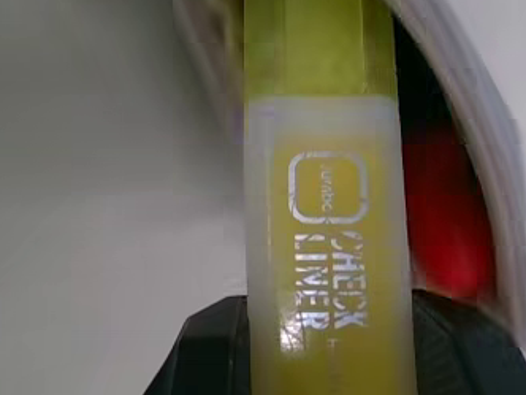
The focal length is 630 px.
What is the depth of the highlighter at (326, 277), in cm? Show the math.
Actual size ≈ 2.3 cm
Endpoints: (248, 279), (410, 275)
Size in the image = √((410 − 248)² + (279 − 275)²) = 162 px
Distance = focal length × actual size ÷ size in the image = 630 × 2.3 ÷ 162 = 8.9 cm
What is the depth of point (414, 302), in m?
0.090
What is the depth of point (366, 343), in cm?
8.7
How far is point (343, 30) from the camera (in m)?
0.095
